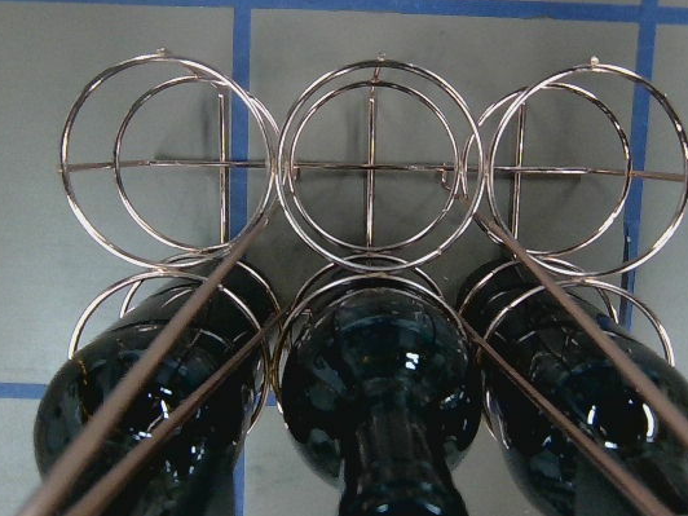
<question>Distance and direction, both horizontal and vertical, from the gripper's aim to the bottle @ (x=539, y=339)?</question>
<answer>Right 6.2 centimetres, up 1.3 centimetres.</answer>
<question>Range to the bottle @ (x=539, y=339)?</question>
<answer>Approximately 24.4 centimetres.</answer>
